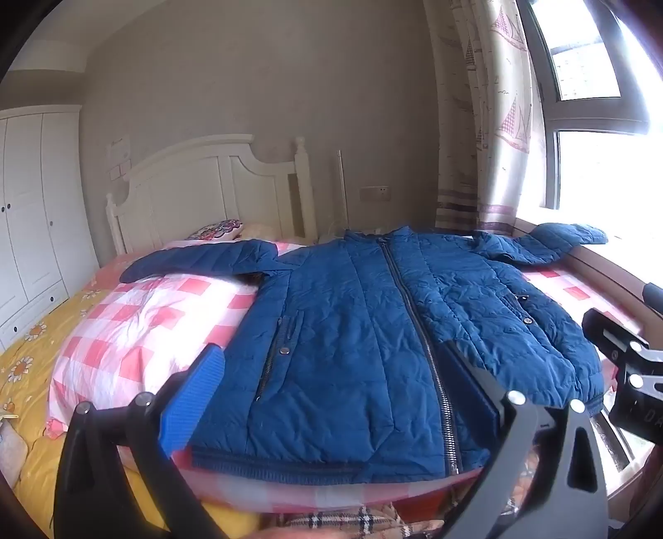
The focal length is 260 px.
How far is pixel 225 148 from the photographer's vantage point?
1.238 m

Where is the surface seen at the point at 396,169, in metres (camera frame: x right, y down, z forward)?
(0.369, -0.582, 1.323)

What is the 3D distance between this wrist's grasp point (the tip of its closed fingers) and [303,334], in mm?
221

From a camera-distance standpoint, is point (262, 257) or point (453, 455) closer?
point (453, 455)

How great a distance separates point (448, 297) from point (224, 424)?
0.364m

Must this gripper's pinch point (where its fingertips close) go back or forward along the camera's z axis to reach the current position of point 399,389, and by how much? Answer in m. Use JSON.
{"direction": "forward", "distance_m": 0.100}

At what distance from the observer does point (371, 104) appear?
1.179 metres

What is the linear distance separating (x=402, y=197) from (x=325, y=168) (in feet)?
1.525

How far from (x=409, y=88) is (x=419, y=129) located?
263mm

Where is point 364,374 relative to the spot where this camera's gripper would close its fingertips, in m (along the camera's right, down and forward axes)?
(0.035, 0.071, 0.124)

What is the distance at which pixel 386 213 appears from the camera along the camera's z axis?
142.0 centimetres

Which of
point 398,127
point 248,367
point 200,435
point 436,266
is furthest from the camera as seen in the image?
point 398,127

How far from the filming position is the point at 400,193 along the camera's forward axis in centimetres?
137.6

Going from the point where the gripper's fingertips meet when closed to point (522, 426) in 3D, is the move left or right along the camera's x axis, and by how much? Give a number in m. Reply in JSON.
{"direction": "right", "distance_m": 0.056}

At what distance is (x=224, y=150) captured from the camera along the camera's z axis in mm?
1244

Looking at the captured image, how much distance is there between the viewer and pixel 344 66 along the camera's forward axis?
42.92 inches

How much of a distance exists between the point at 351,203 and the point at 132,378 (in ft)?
4.348

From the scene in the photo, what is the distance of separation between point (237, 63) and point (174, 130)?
1.905ft

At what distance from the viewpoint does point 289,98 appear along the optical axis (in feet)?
3.858

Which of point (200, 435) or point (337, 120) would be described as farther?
point (337, 120)

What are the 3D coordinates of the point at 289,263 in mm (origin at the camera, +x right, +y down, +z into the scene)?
(-96, -22, 590)

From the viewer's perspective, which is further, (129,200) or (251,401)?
(129,200)

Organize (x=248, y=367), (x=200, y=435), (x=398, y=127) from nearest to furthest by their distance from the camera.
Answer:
(x=200, y=435) → (x=248, y=367) → (x=398, y=127)

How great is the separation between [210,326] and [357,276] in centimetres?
29.3

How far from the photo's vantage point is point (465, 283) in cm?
41.6

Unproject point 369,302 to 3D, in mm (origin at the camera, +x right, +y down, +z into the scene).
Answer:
(60, 46, 400)

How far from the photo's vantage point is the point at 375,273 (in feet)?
1.662
